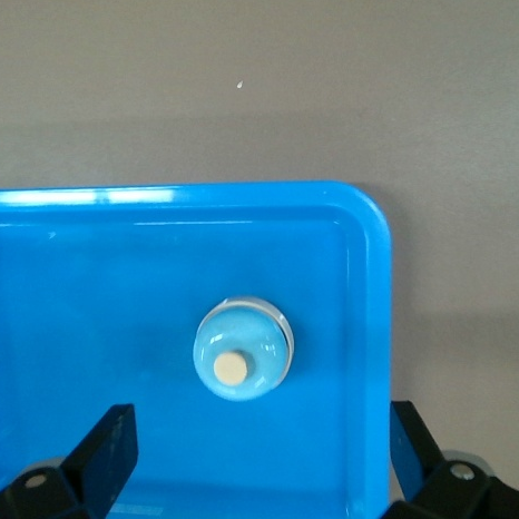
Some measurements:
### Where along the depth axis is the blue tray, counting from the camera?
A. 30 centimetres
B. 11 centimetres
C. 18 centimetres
A

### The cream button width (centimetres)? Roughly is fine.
2 centimetres

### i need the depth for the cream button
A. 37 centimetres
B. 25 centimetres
B

